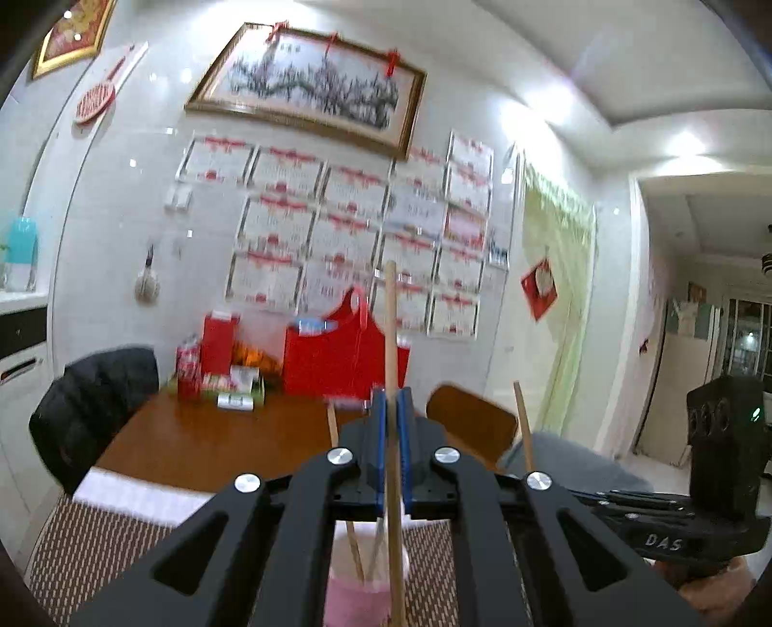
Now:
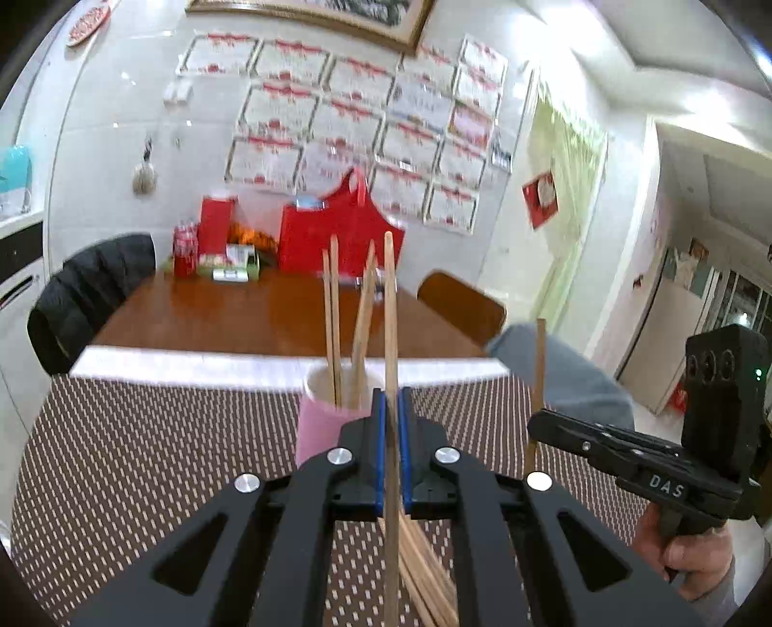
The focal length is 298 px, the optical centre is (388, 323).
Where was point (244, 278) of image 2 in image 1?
[249, 405]
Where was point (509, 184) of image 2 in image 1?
[508, 281]
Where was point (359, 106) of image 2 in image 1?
[356, 218]
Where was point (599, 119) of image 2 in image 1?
[585, 193]
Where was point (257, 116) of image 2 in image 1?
[256, 231]
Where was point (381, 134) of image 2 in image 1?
[379, 247]
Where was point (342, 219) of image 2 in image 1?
[345, 340]
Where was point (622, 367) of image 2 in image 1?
[639, 433]
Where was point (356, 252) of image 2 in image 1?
[361, 375]
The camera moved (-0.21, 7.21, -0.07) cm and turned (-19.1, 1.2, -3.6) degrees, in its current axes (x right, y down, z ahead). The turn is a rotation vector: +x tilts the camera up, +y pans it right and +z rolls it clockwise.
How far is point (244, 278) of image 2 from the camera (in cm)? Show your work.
Match in image 1: (249, 405)
Lens distortion: too large to triangulate
Depth by eye ≈ 71.1 cm
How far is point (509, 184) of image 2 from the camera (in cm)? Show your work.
Match in image 1: (508, 281)
Lens distortion: too large to triangulate
Depth by eye ≈ 131.5 cm
